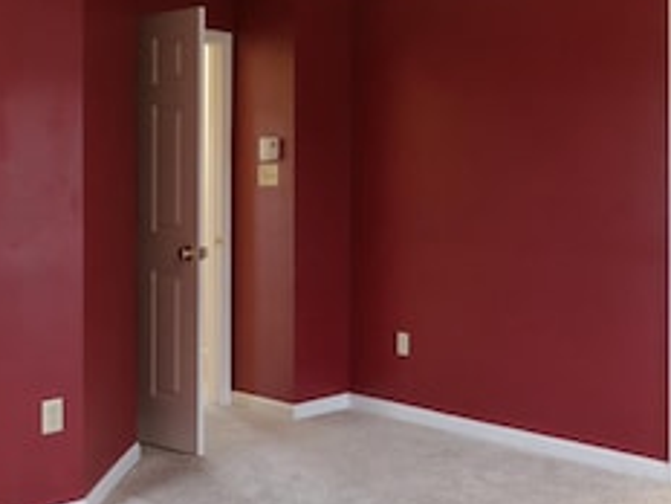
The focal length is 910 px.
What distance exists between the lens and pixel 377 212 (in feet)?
16.6

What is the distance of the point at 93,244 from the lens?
3585 millimetres

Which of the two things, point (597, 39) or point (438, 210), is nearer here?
point (597, 39)

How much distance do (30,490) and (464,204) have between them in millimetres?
2361

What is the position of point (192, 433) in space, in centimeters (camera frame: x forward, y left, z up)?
(435, 64, -82)

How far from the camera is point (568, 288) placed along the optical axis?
4152 millimetres

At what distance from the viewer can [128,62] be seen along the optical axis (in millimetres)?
3991

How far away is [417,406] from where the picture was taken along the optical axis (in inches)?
192

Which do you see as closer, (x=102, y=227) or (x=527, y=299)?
(x=102, y=227)

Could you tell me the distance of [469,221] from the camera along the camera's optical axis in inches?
180

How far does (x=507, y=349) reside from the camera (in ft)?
14.5

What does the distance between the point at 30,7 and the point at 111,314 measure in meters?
1.27

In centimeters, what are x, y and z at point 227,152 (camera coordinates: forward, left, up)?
(526, 61, 59)

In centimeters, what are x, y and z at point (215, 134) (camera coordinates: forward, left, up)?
(523, 68, 68)

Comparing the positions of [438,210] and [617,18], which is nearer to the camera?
[617,18]

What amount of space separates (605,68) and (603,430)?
161 cm

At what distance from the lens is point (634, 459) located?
3918 millimetres

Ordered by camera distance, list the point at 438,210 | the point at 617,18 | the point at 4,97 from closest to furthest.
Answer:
the point at 4,97
the point at 617,18
the point at 438,210

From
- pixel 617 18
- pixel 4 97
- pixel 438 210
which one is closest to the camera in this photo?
pixel 4 97

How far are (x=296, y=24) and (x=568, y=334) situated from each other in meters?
2.19

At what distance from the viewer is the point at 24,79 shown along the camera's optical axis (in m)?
3.24

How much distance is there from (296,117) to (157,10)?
91 cm

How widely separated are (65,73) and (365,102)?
2.08 meters
